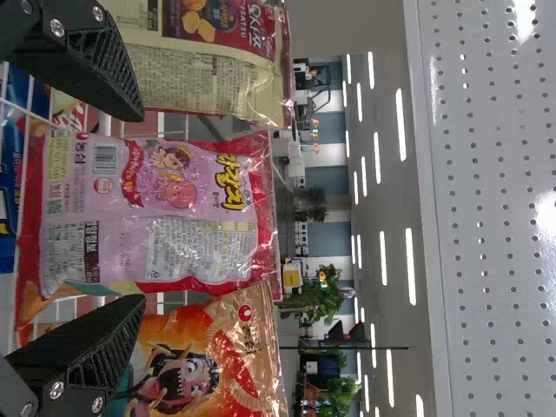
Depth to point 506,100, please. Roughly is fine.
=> About 0.34 metres
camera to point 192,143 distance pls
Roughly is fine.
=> About 0.32 metres
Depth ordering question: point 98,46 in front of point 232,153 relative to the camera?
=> Yes
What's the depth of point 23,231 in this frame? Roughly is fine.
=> About 0.27 metres
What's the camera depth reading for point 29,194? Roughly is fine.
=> About 0.27 metres
